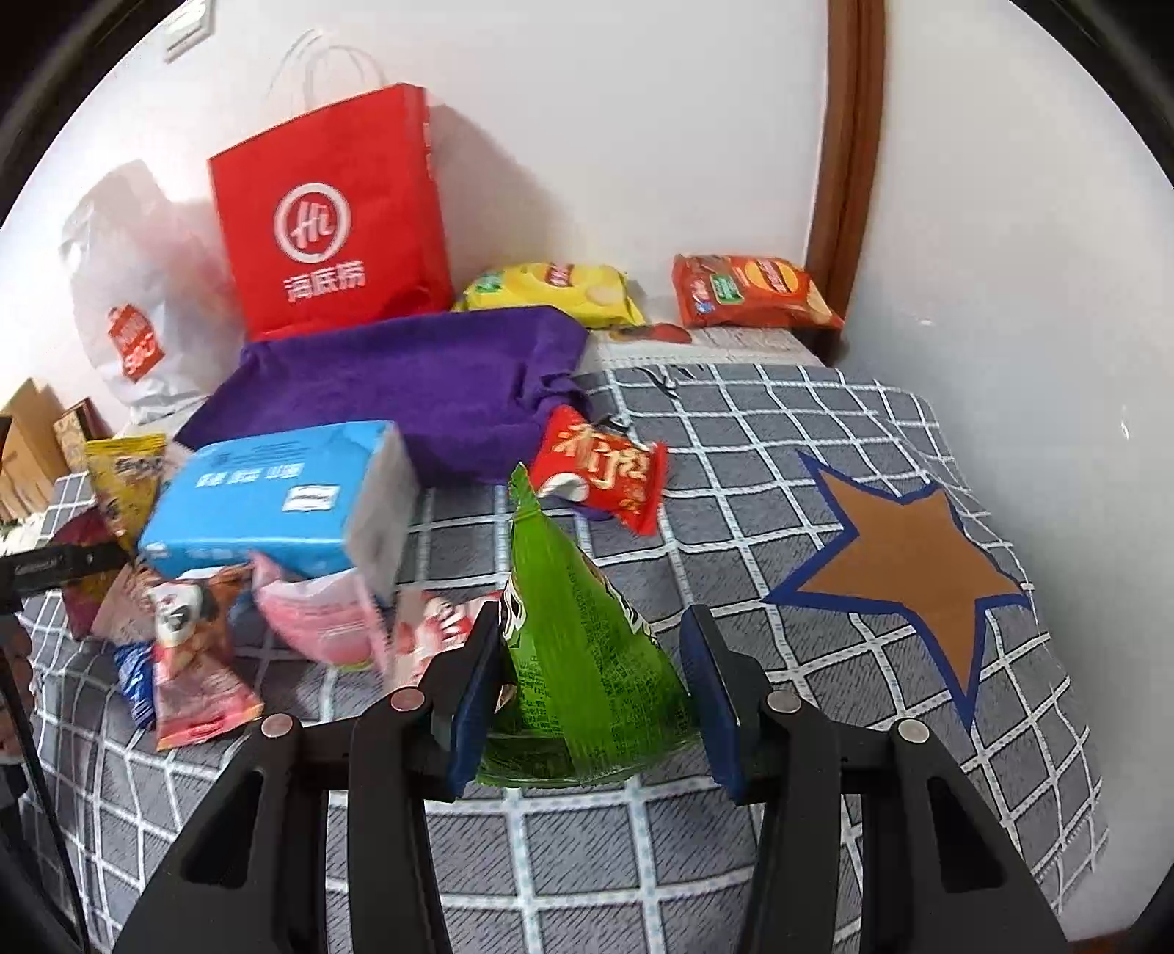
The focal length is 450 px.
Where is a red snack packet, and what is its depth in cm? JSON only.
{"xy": [602, 471], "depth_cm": 21.9}
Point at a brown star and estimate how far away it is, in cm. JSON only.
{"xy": [902, 563], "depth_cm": 20.7}
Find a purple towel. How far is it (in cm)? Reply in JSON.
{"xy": [412, 382], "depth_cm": 34.6}
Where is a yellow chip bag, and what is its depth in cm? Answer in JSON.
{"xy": [557, 289], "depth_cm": 41.8}
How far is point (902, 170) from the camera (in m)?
0.31
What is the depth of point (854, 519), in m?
0.24
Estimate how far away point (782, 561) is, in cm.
21.5
